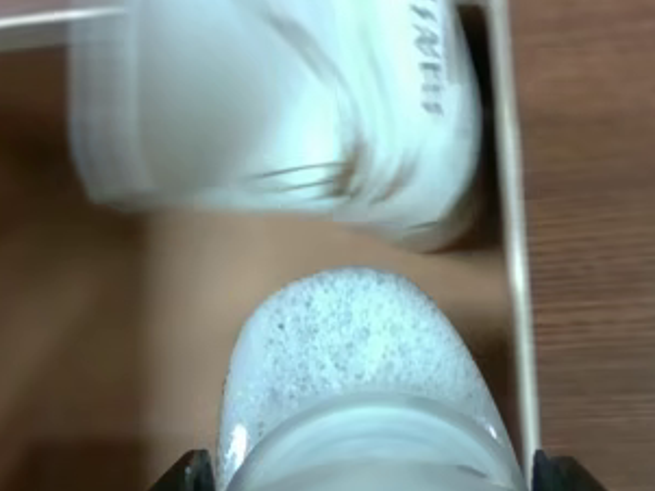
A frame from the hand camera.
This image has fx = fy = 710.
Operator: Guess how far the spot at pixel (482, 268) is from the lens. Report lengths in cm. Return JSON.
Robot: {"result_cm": 24.8}
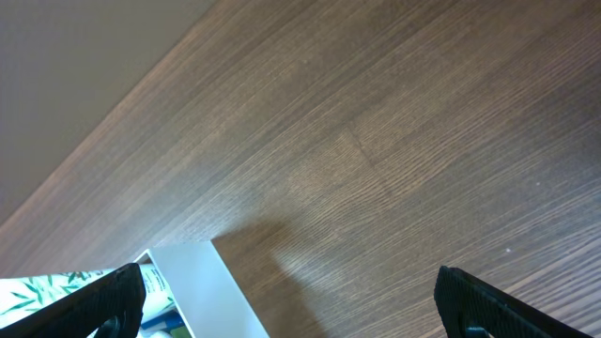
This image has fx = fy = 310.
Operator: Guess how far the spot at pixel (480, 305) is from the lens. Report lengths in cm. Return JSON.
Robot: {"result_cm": 7.4}
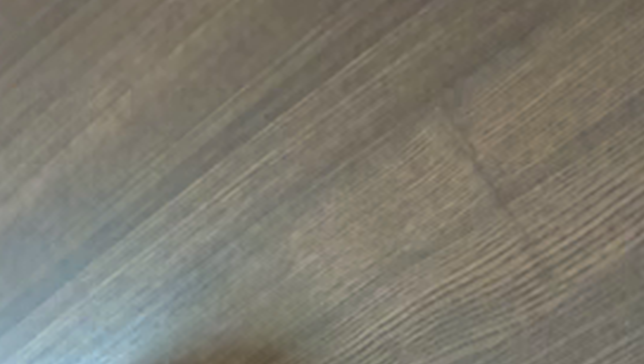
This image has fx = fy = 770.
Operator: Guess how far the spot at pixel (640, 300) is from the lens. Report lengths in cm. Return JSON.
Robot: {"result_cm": 31.5}
